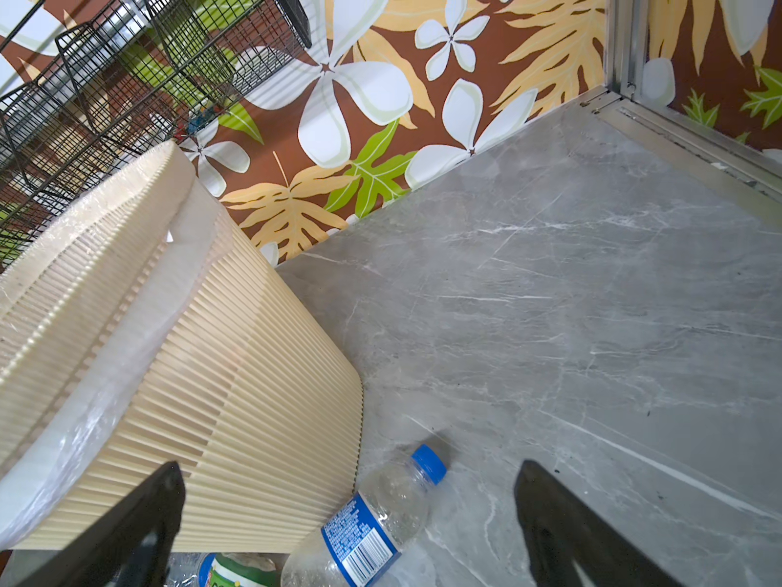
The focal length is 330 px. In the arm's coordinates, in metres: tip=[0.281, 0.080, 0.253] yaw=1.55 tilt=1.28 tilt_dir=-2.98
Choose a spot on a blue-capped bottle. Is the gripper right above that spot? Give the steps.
Blue-capped bottle: pixel (348, 551)
Spot straight below the gripper: (511, 569)
Offset right in the picture ≈ -0.104 m
Offset up in the picture ≈ 0.011 m
Picture right, in the arm's axes = (cos(yaw), sin(yaw)) = (cos(1.55), sin(1.55)) = (0.021, 1.000)
Picture up, in the arm's axes = (-sin(yaw), cos(yaw)) = (-1.000, 0.021)
Move = offset right * picture right + offset up * picture up = -0.104 * (0.021, 1.000) + 0.011 * (-1.000, 0.021) = (-0.013, -0.104) m
New position = tip + move = (0.281, 0.080) + (-0.013, -0.104) = (0.268, -0.024) m
Distance to move = sqrt((-0.013)^2 + (-0.104)^2) = 0.105 m
Lined up (within 0.02 m)? 0.105 >= 0.02, so no
